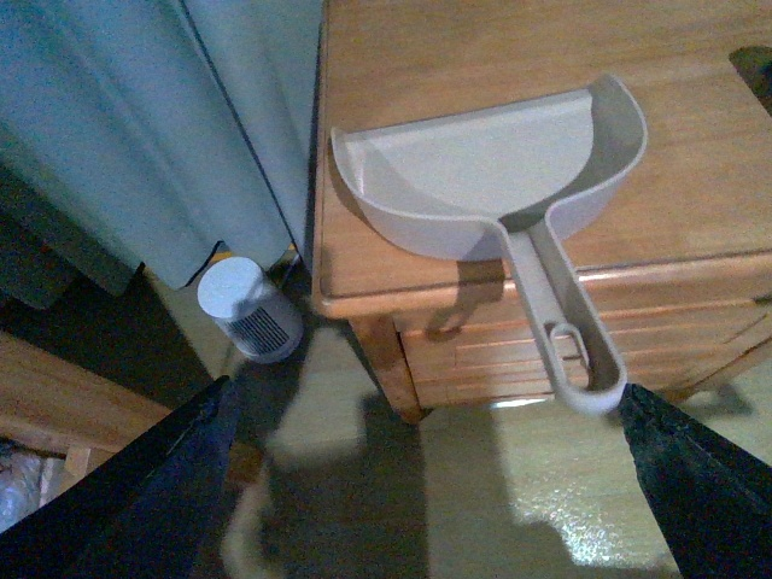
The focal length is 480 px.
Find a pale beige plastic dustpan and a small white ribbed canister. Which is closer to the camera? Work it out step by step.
Pale beige plastic dustpan: at (499, 181), depth ≈ 37.2 cm
Small white ribbed canister: at (245, 304), depth ≈ 72.6 cm
Comparison: 37.2 < 72.6
Closer: pale beige plastic dustpan
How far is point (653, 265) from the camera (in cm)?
31.9
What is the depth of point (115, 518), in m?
0.064
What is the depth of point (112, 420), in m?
0.430
